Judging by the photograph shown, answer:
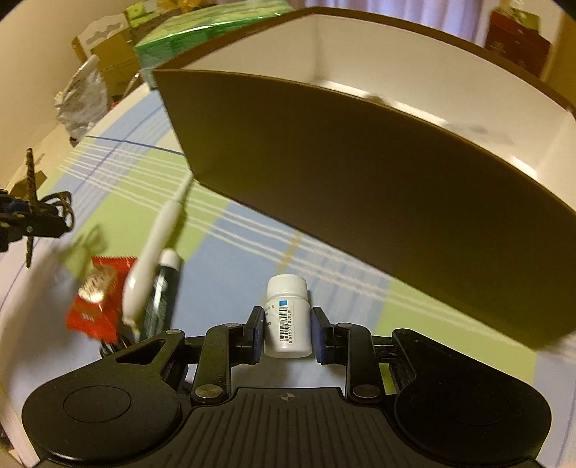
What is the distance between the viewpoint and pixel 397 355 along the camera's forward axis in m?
0.080

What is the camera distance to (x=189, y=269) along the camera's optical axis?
193mm

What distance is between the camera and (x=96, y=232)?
220 millimetres

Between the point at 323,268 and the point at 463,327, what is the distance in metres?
0.111

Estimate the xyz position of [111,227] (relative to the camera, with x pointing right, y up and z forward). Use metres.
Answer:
(-0.171, 0.021, 0.221)

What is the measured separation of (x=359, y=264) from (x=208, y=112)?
143 millimetres

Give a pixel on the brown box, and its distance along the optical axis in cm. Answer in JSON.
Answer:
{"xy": [360, 201], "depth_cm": 13.9}

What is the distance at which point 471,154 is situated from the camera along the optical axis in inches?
3.11

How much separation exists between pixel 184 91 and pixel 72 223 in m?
0.148

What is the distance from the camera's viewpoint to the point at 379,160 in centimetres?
10.9

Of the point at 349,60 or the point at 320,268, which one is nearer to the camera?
the point at 320,268

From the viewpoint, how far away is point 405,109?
0.280 meters

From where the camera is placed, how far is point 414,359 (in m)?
0.068

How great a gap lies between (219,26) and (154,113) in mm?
168

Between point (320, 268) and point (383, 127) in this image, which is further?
point (320, 268)

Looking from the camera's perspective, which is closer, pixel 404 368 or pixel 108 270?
pixel 404 368

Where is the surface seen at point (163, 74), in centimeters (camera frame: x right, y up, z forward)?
(-8.1, 11.4, 13.4)

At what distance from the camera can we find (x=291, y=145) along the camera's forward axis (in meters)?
0.134

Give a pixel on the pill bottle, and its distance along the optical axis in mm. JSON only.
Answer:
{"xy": [288, 317], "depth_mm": 127}
